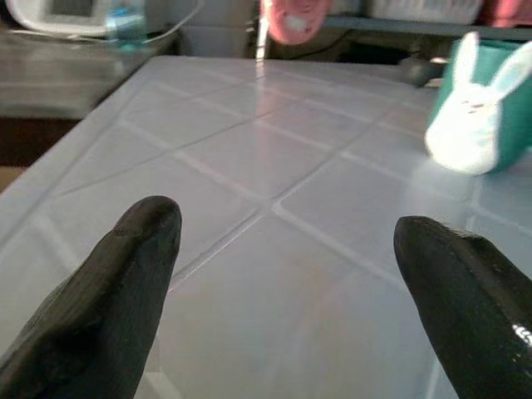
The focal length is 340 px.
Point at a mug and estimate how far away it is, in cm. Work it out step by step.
Position in the image: (486, 103)
Edges: (478, 35), (478, 174)
Size in pixels = 174 - 35 = 139 px
Real size ≈ 11.1 cm
Distance = focal length × real size / size in pixels = 340 × 11.1 / 139 = 27.2 cm
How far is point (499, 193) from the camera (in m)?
0.260
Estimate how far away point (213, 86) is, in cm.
47.2
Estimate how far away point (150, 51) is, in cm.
65.7
